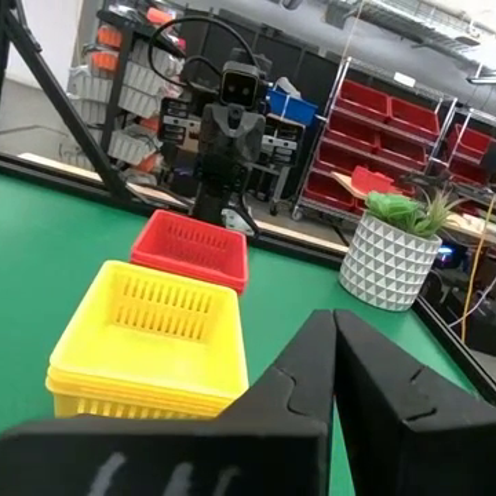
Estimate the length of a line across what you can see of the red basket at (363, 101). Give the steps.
Physical size ≈ 45.5 cm
Opposite edges: (340, 92), (389, 110)
Size in pixels = sqrt((389 - 340)^2 + (110 - 92)^2) = 52 px
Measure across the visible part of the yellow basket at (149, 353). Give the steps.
Physical size ≈ 11.4 cm
Opposite edges: (60, 338), (241, 341)
Size in pixels = sqrt((241 - 60)^2 + (341 - 338)^2) = 181 px
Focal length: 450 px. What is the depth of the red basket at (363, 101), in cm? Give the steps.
Depth = focal length * physical size / size in pixels = 450 * 45.5 / 52 = 393.8 cm
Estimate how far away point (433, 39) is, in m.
4.354
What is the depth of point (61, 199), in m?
0.641
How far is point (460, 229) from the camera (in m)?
2.443
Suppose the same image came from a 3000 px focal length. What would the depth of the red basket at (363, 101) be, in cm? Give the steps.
Depth = focal length * physical size / size in pixels = 3000 * 45.5 / 52 = 2625.0 cm
